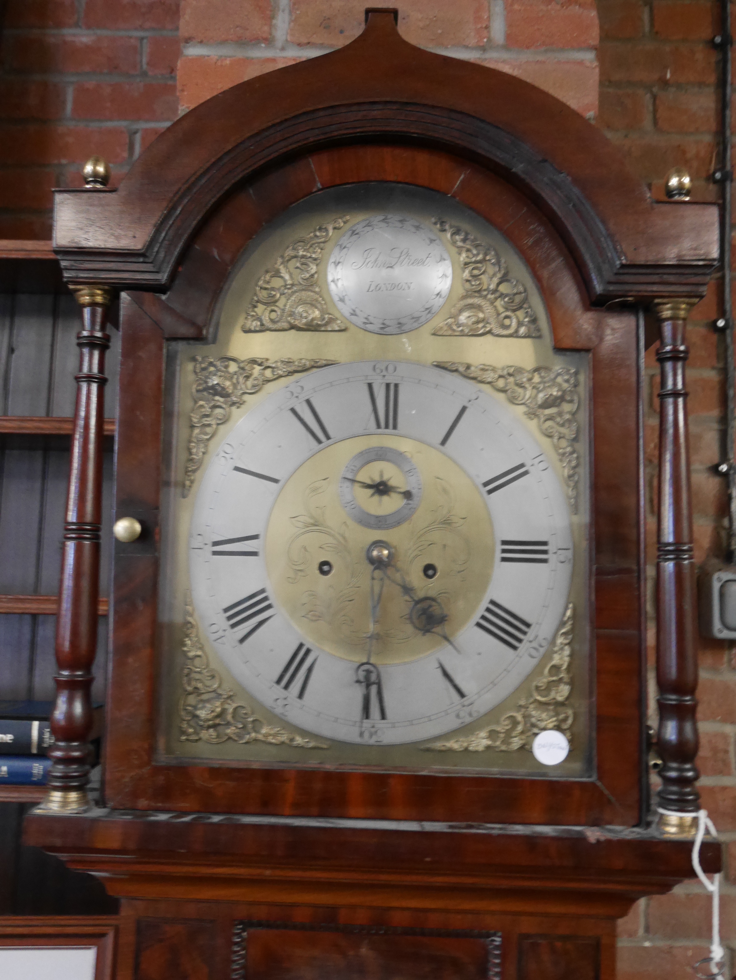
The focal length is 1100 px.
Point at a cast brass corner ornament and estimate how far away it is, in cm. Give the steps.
Position in the image: (221, 704)
Edge pixels: (183, 643), (293, 747)
Size in the image = sqrt((293 - 183)**2 + (747 - 643)**2) = 151 px
Physical size ~ 10.9 cm
Distance from the camera = focal length * physical size / size in the image = 1100 * 10.9 / 151 = 79.4 cm
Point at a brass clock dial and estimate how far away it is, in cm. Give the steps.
Position in the image: (375, 502)
Edge pixels: (375, 761), (380, 183)
Size in the image = sqrt((380 - 375)**2 + (761 - 183)**2) = 578 px
Physical size ~ 42.5 cm
Distance from the camera = focal length * physical size / size in the image = 1100 * 42.5 / 578 = 80.9 cm
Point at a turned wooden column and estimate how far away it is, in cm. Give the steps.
Position in the image: (677, 585)
Edge pixels: (673, 299), (677, 832)
Size in the image = sqrt((677 - 673)**2 + (832 - 299)**2) = 533 px
Physical size ~ 37.7 cm
Distance from the camera = focal length * physical size / size in the image = 1100 * 37.7 / 533 = 77.8 cm
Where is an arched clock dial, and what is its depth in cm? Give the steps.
Position in the image: (381, 552)
Edge pixels: (193, 584), (567, 519)
Size in the image = sqrt((567 - 193)**2 + (584 - 519)**2) = 380 px
Physical size ~ 27.7 cm
Distance from the camera = focal length * physical size / size in the image = 1100 * 27.7 / 380 = 80.2 cm
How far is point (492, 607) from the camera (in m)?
0.80
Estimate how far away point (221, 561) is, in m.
0.80
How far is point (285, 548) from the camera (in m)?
0.81
